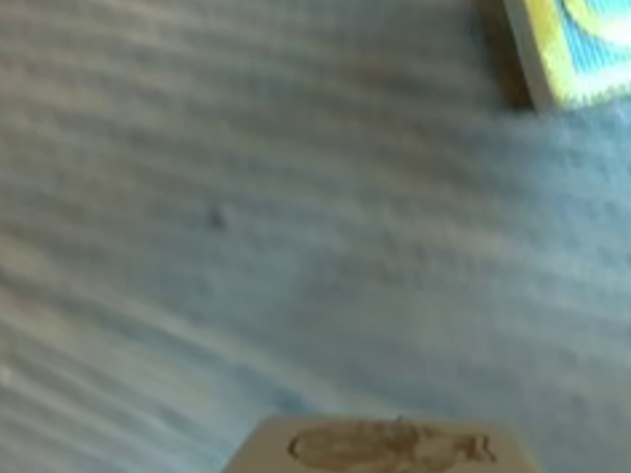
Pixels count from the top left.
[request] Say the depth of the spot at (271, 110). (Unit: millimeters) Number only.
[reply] 160
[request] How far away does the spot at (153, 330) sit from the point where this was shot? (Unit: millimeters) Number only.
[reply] 169
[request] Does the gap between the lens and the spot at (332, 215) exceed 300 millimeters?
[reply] No
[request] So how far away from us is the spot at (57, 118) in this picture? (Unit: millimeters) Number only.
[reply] 168
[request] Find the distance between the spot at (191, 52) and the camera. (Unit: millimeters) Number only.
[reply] 162
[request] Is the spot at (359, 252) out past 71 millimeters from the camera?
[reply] Yes
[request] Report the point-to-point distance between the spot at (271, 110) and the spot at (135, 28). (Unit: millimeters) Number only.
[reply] 30
